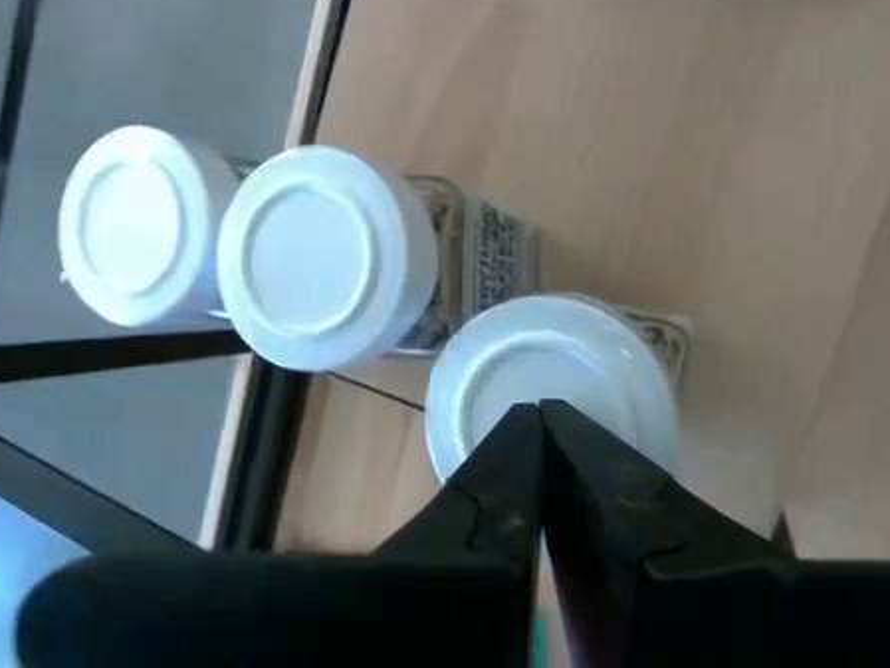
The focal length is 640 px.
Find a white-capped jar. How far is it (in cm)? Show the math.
Pixel: (149, 189)
Opposite edges: (127, 326), (164, 132)
Apparent size = √((164 − 127)² + (326 − 132)²) = 197 px
Physical size ≈ 4.3 cm
Distance = focal length × physical size / apparent size = 640 × 4.3 / 197 = 14.0 cm
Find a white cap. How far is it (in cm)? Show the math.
Pixel: (326, 240)
Opposite edges: (328, 147), (328, 369)
Apparent size = 369 − 147 = 222 px
Physical size ≈ 4.2 cm
Distance = focal length × physical size / apparent size = 640 × 4.2 / 222 = 12.1 cm
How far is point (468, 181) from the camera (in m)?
0.225
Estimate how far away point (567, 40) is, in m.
0.213
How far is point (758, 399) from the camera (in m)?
0.194
